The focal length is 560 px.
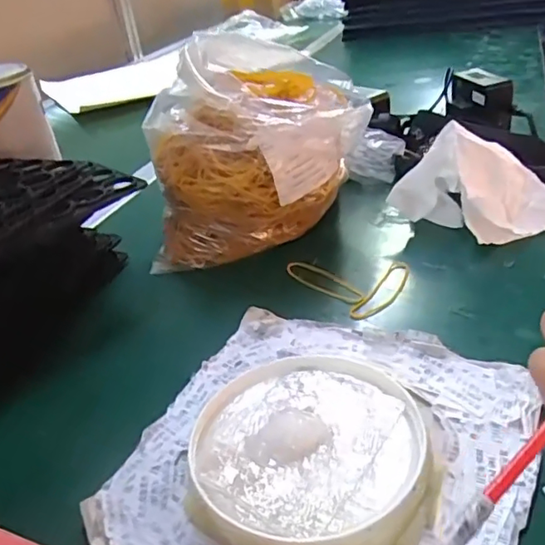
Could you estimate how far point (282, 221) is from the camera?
46.9 centimetres

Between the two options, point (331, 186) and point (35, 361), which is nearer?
point (35, 361)

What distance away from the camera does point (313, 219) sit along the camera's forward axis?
495 millimetres

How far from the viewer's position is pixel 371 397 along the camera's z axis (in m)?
0.309

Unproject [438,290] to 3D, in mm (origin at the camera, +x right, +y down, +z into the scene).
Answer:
(123, 13, 414)

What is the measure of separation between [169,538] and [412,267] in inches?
10.78

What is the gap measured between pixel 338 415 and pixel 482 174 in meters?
0.259

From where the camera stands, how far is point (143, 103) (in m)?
0.988

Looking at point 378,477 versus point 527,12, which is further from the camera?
point 527,12

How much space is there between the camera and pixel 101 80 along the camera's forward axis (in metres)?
1.216

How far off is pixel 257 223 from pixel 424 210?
15.4 cm

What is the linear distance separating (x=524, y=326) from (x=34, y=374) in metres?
0.342

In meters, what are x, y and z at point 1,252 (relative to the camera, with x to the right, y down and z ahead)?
(-0.180, -0.014, 0.372)

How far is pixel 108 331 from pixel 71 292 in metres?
0.043

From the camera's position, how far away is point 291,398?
0.319 meters

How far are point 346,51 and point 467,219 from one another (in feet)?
2.996

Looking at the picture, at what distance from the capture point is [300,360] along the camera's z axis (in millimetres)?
339

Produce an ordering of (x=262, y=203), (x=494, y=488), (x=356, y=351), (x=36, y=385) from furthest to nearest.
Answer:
1. (x=262, y=203)
2. (x=36, y=385)
3. (x=356, y=351)
4. (x=494, y=488)

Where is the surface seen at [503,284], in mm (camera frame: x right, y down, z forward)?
(168, 9, 409)

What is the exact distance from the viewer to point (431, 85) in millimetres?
902

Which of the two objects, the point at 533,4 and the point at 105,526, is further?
the point at 533,4

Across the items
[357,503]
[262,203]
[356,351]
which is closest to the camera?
[357,503]

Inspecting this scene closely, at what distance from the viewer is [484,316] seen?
382mm
